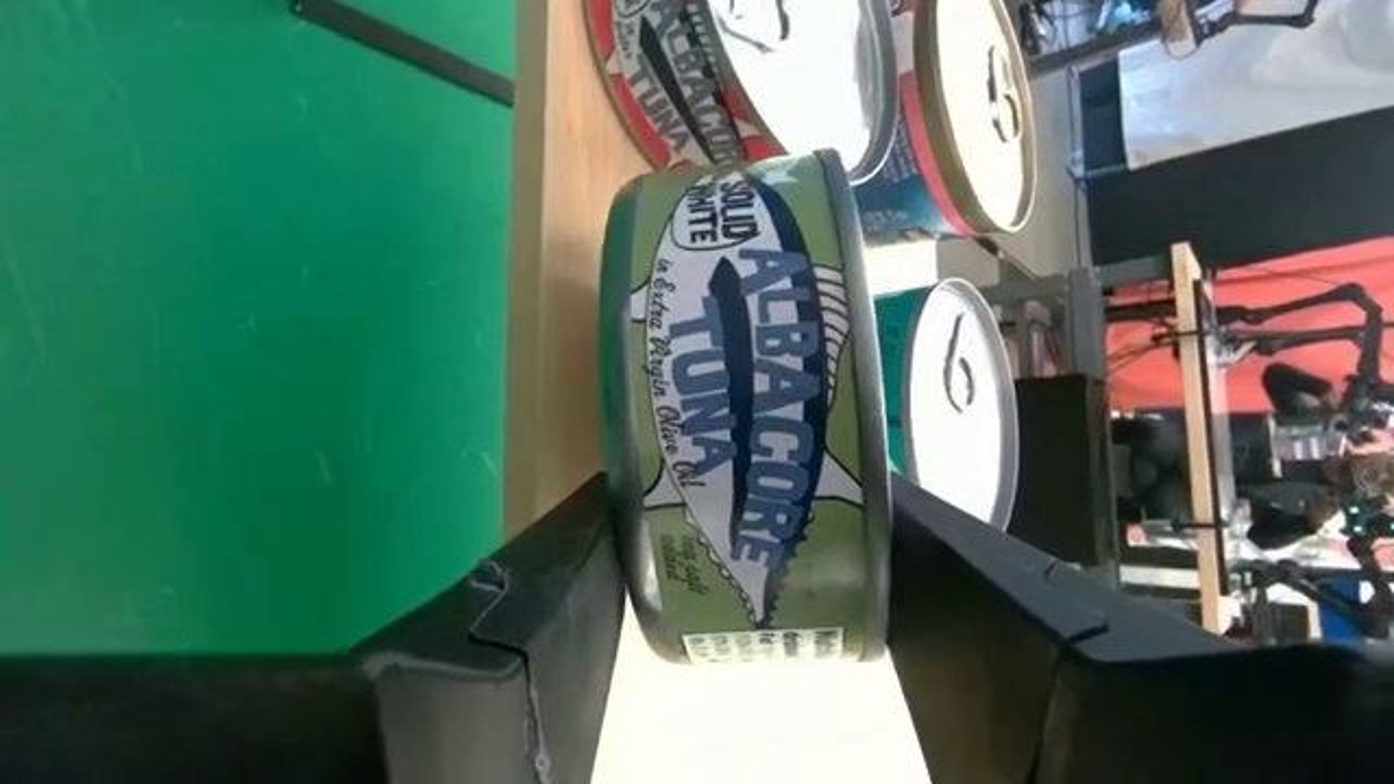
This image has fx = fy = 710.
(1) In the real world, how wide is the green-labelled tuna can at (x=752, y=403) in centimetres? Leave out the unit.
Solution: 3.5
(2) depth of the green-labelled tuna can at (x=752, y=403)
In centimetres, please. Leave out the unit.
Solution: 8.8
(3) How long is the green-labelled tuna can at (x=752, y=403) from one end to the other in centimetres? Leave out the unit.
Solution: 6.9
